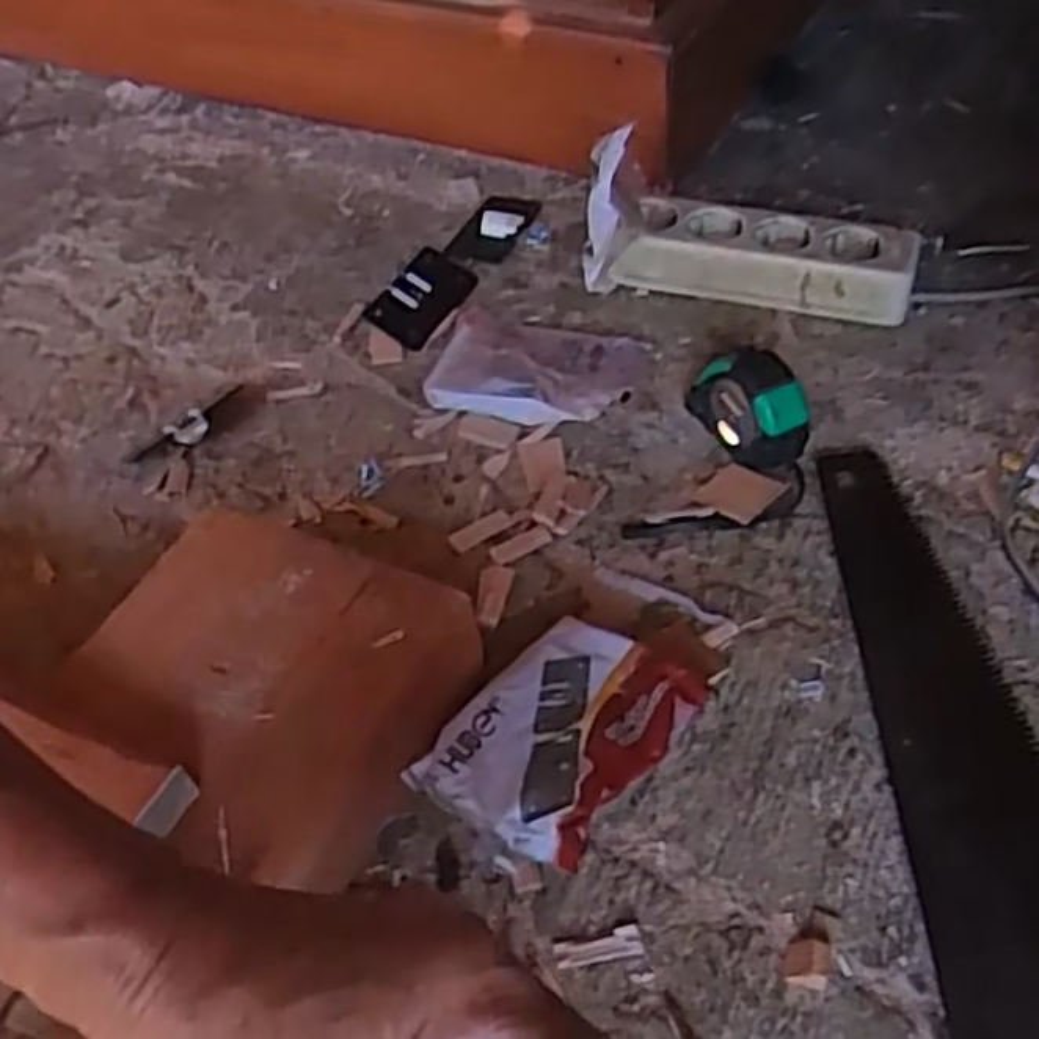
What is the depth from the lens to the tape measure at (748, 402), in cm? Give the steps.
Opposite edges: (712, 357), (800, 457)
Physical span across the view ≈ 7.7 cm
Apparent span = √((800 - 712)² + (457 - 357)²) = 133 px
Focal length ≈ 1100 px
Depth = focal length × physical span / apparent span = 1100 × 7.7 / 133 = 63.7 cm
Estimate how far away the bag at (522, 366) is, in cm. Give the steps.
Opposite edges: (442, 350), (633, 391)
Physical span across the view ≈ 12.3 cm
Apparent span = √((633 - 442)² + (391 - 350)²) = 195 px
Depth = focal length × physical span / apparent span = 1100 × 12.3 / 195 = 69.4 cm
